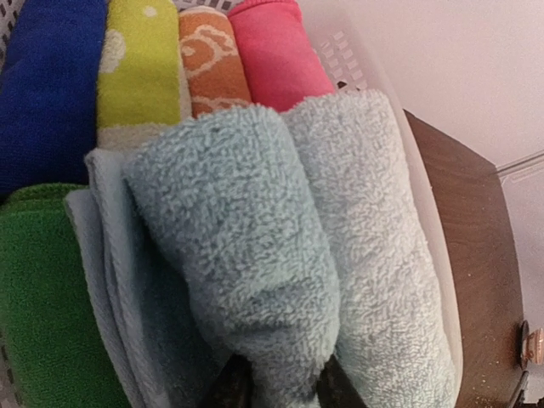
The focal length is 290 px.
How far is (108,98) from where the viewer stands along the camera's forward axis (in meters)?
0.11

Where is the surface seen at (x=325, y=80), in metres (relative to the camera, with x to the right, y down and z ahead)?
(0.032, -0.092, 0.182)

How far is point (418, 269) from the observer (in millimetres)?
102

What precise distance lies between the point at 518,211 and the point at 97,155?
1.10 meters

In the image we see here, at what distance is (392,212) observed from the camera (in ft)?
0.33

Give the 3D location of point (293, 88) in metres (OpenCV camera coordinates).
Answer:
(0.009, -0.076, 0.164)

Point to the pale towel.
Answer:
[246,255]

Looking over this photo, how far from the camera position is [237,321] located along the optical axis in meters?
0.08

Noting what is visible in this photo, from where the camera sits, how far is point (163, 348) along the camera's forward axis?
0.08 metres

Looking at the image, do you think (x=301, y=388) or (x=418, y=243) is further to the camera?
(x=418, y=243)

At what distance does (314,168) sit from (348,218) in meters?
0.02

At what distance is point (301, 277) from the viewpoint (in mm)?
80

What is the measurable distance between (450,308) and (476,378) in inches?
15.90

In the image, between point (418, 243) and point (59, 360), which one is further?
point (418, 243)

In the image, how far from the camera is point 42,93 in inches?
3.29

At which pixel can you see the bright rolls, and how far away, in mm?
(43, 93), 84 mm

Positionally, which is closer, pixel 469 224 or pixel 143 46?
pixel 143 46

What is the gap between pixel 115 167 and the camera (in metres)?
0.08
